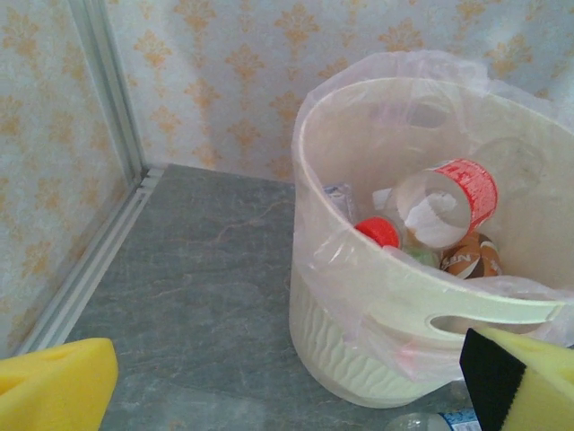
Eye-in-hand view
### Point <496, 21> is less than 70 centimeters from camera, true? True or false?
True

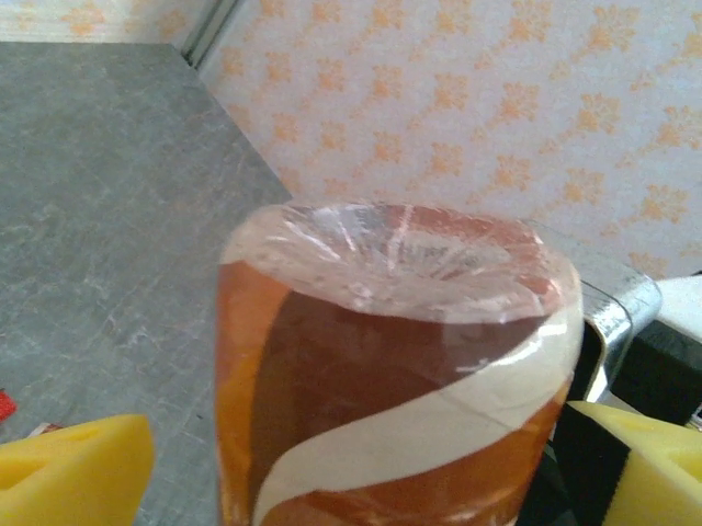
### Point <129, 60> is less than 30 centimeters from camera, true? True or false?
False

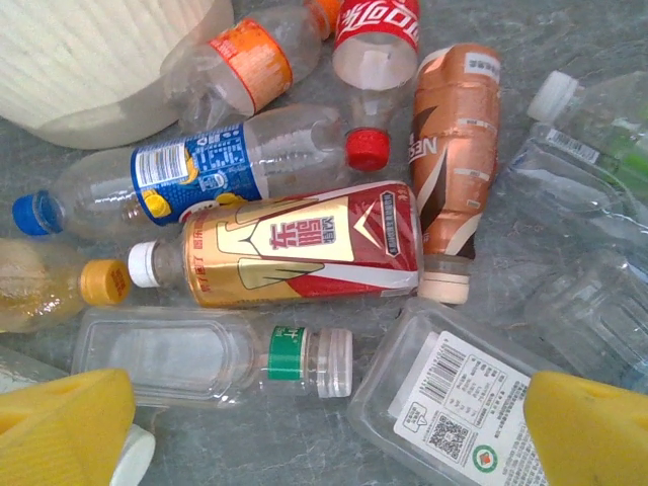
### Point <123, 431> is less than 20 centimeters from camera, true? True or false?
True

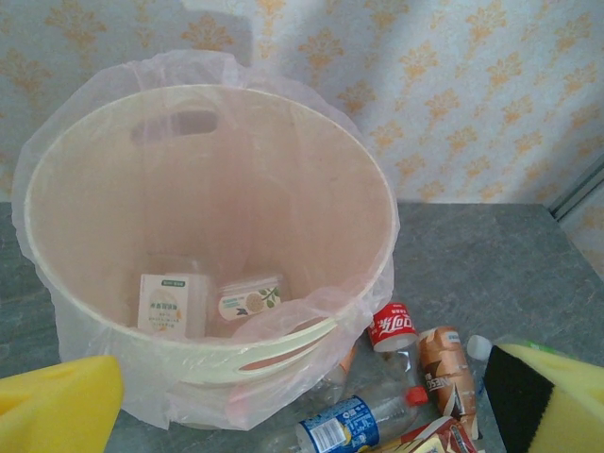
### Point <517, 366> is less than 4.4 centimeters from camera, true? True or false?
False

